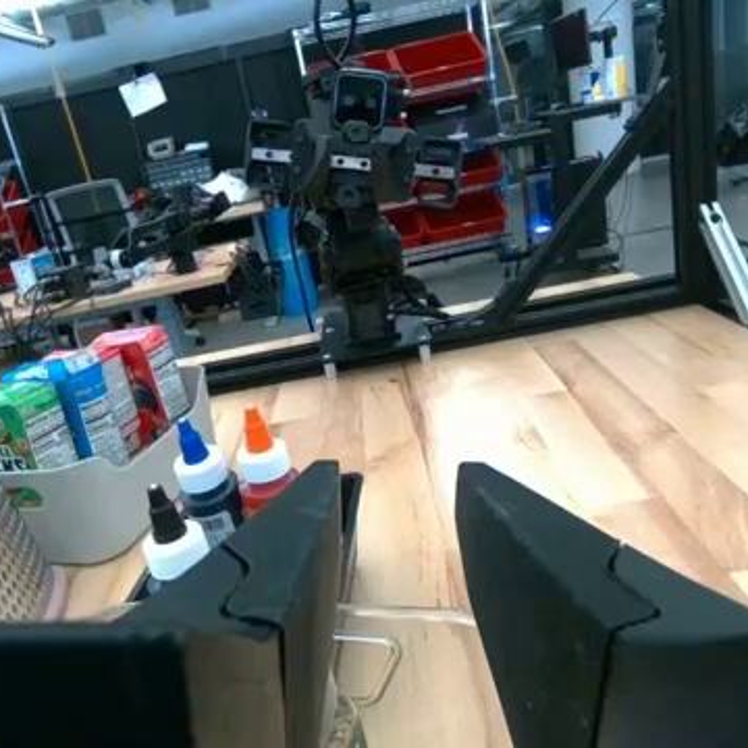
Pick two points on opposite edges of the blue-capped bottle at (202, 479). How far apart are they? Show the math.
Actual span ≈ 2.8 cm
Opposite edges: (183, 492), (227, 464)
Span in the image = √((227 − 183)² + (492 − 464)²) = 52 px
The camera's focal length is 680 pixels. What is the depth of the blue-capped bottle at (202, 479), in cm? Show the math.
Depth = focal length × actual span / span in the image = 680 × 2.8 / 52 = 36.6 cm
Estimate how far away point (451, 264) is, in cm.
491.1
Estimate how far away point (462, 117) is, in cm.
449.1
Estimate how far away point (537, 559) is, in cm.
7.2
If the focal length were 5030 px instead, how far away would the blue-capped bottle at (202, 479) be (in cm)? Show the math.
Depth = focal length × actual span / span in the image = 5030 × 2.8 / 52 = 270.8 cm
